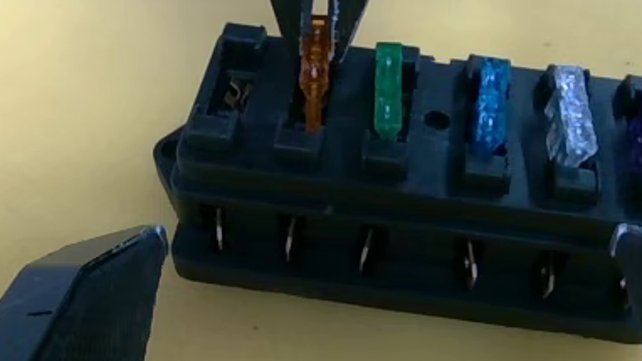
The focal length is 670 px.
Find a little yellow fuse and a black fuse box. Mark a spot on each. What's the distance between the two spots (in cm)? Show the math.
Little yellow fuse: pixel (389, 52), depth ≈ 12.4 cm
Black fuse box: pixel (419, 225), depth ≈ 11.8 cm
Offset across the image ≈ 3.2 cm
Depth offset = 12.4 - 11.8 = 0.6 cm
Total distance = √(offset across the image² + depth offset²) = √(3.2² + 0.6²) = 3.3 cm
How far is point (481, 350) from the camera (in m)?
0.126
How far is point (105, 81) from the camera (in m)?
0.161
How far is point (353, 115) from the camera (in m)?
0.123
